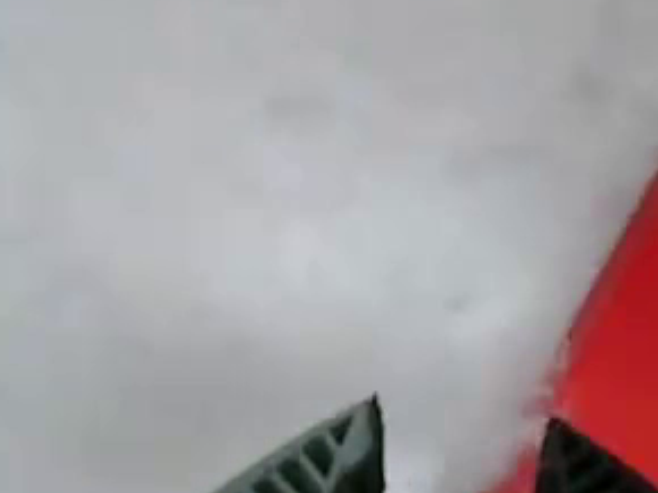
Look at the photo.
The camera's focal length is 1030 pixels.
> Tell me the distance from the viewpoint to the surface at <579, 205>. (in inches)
4.9
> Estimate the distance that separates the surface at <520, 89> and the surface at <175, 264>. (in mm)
49
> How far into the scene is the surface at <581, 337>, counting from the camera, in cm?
13.2
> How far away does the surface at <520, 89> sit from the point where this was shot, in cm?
11.7
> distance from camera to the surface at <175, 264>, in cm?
13.4
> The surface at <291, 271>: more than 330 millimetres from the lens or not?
no
